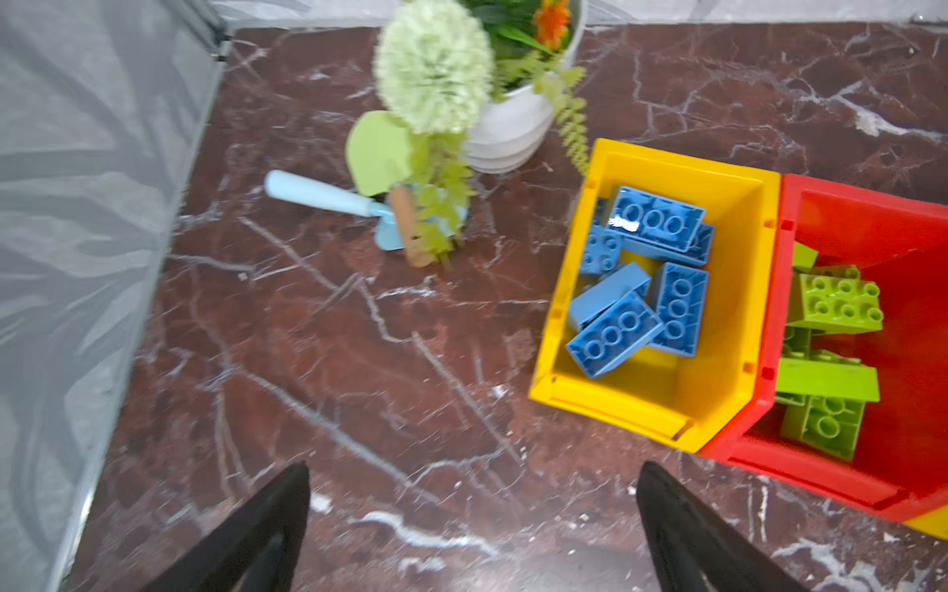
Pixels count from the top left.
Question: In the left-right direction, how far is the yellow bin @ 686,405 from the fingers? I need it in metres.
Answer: 0.160 metres right.

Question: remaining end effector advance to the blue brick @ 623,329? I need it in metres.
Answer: 0.146 metres.

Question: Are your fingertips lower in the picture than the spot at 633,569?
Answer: No.

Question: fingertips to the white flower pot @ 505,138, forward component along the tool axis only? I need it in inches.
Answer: 8.5 inches forward.

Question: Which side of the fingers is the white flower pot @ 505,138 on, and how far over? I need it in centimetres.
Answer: Should be 2.9 centimetres right.

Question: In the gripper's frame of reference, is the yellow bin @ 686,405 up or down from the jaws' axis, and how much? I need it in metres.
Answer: The up/down offset of the yellow bin @ 686,405 from the tool axis, in gripper coordinates, is 0.091 metres down.

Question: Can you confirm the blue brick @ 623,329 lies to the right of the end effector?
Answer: Yes.

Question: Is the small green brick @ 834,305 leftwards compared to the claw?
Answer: No.

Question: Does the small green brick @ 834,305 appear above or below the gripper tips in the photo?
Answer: In the photo, the small green brick @ 834,305 is above the gripper tips.

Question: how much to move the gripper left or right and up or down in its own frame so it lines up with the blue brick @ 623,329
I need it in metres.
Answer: The alignment correction needed for the blue brick @ 623,329 in the end effector's frame is 0.114 metres right and 0.044 metres down.

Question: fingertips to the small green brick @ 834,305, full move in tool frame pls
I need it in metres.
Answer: Move the gripper 0.251 metres right, 0.020 metres down and 0.136 metres forward.

